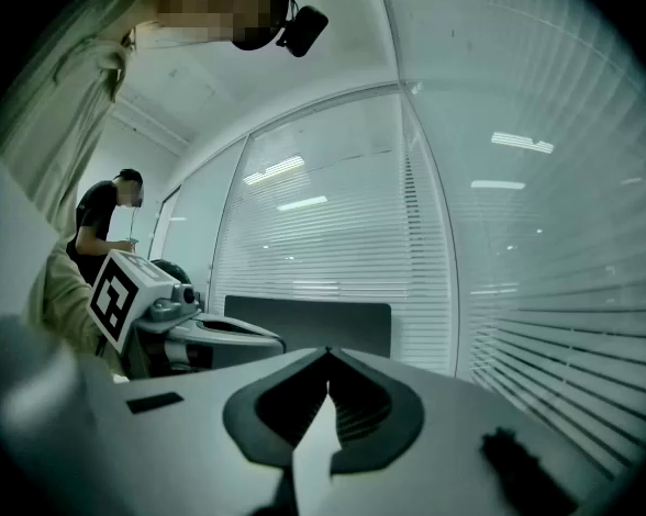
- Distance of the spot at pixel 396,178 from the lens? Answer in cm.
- approx. 63.6 cm
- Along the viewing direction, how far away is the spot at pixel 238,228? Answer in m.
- approx. 0.919 m
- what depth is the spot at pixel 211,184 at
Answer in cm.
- approx. 120.0 cm
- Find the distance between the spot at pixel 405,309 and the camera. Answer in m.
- approx. 0.526 m
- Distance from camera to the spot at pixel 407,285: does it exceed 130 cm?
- no
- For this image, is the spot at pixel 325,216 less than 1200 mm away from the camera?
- yes
